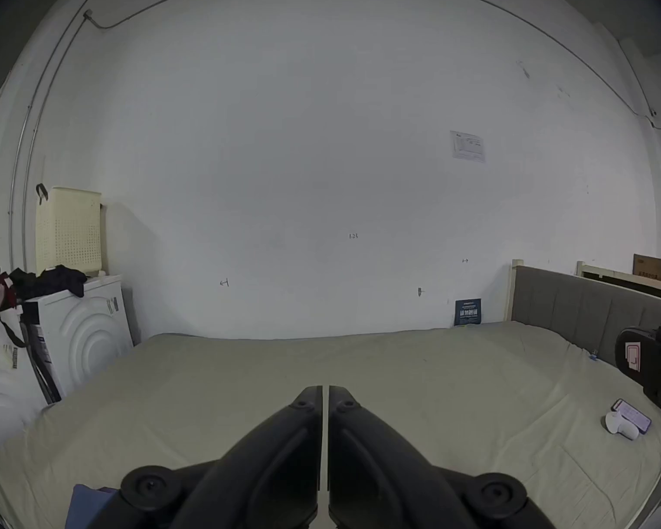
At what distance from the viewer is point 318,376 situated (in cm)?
74.1

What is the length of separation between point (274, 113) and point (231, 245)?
702 mm

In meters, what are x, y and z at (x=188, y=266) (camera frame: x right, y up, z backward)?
(-0.725, 0.001, -1.126)

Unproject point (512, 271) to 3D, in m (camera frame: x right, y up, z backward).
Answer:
(1.037, -0.015, -1.154)

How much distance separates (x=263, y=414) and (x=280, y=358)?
336mm

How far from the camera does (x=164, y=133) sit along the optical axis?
105.8cm

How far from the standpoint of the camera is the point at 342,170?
1.122m

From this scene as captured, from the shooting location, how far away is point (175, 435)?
419mm

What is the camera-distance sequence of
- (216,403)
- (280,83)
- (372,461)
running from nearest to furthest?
(372,461), (216,403), (280,83)

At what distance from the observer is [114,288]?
0.929 m

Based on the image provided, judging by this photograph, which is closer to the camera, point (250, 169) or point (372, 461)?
point (372, 461)

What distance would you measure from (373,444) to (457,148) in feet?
4.730

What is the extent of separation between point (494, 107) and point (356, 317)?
1537 mm

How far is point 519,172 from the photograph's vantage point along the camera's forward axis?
1.156 meters

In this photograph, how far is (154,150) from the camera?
106.4 cm

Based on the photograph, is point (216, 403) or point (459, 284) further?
point (459, 284)

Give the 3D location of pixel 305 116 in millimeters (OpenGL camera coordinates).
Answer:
(-124, 742, -1091)

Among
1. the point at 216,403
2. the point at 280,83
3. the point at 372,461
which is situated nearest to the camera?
the point at 372,461

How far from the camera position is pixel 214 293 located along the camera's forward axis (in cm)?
114.1

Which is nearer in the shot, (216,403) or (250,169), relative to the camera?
(216,403)

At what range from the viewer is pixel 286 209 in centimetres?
112.7

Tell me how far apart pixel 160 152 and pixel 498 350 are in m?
1.908

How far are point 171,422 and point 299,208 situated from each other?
982 mm
